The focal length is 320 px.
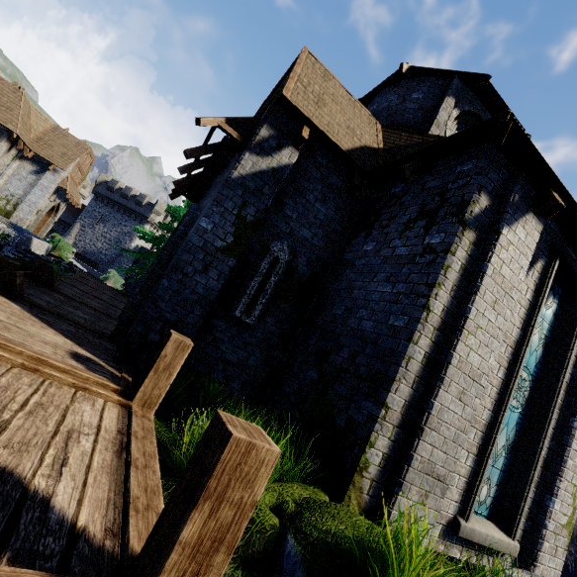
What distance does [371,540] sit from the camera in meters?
3.22

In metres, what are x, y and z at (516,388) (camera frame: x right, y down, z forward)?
(4.17, 1.82, 5.96)

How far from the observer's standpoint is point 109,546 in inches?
81.2

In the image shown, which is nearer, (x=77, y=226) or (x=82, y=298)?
(x=82, y=298)

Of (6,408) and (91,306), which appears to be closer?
(6,408)

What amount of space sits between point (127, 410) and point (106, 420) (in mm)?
545

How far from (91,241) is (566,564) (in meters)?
52.3

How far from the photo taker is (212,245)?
5999 mm

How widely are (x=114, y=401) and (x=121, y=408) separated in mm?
134

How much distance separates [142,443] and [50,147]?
2988cm

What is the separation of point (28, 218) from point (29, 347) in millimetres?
26443

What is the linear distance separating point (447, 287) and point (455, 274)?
0.26m

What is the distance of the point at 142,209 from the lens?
4510 centimetres

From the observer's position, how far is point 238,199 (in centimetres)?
618

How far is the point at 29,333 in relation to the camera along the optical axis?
452 cm

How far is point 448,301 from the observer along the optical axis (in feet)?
15.8

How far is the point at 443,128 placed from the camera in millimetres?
10023

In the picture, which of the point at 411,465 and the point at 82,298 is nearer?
the point at 411,465

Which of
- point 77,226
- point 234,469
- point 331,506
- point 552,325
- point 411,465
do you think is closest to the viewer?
point 234,469

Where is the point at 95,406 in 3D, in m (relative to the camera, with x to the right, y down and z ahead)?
(-2.31, 1.40, 3.79)

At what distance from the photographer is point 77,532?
80.8 inches

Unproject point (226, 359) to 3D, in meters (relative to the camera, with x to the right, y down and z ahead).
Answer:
(-1.26, 1.43, 6.43)

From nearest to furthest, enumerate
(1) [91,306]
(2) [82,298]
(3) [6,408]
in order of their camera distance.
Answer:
(3) [6,408], (1) [91,306], (2) [82,298]
